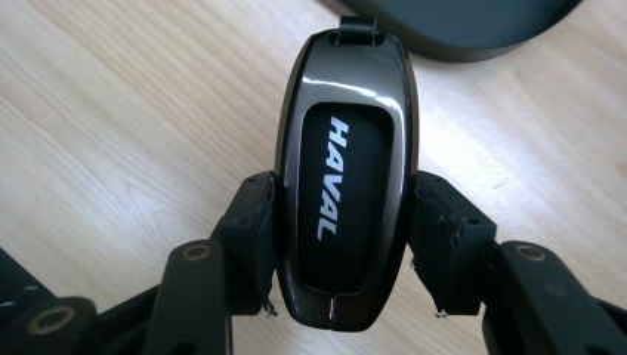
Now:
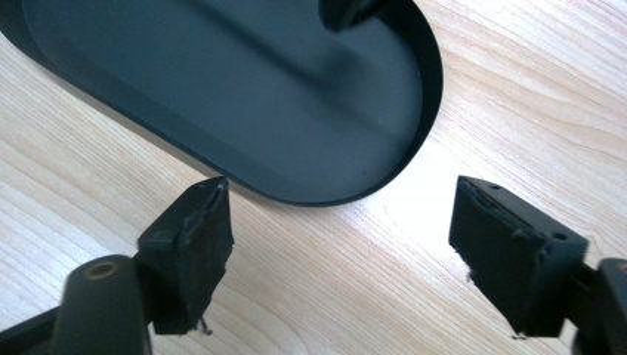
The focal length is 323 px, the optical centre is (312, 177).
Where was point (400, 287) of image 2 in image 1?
[520, 154]
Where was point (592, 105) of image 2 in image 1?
out of view
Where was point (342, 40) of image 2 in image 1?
out of view
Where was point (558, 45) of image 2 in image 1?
out of view
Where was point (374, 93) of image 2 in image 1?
out of view
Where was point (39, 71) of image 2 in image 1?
out of view
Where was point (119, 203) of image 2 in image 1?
[258, 39]
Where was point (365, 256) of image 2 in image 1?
[491, 119]
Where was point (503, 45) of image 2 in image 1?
out of view
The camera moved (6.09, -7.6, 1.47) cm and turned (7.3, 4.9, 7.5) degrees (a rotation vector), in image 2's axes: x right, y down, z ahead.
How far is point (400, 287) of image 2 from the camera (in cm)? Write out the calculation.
Match in image 1: (520, 154)
Lens distortion: small
With the camera's turn undone = (520, 154) rotated by (-7.3, -4.9, -7.5) degrees = (480, 171)
Disparity in y = 171 - 287 = -116 px
Pixels from centre = 171 - 177 = -6 px
Depth = (focal length * move down - pixels from centre * move ahead) / disparity = (323 * (-7.6) - (-6) * 1.47) / (-116) = (-2454.8 - (-8.82)) / (-116) = -2445.98 / (-116) = 21.1 cm
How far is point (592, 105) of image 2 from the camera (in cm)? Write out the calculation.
Match in image 1: out of view, so can't triangulate
Estimated depth ~ 22.0 cm
